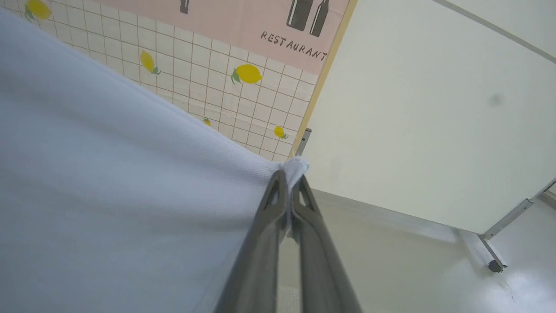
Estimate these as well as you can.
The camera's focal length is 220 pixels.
Find a plain white partition. Give the pixel, then the depth in millimeters. (442, 108), 775 millimeters
How far away from the viewer does point (477, 267) sit (millimeters)? Tell me briefly. 1003 millimeters.
How far off is point (466, 186) from whoever took this picture (millimeters)? Tell me briefly. I'd say 951 millimeters.
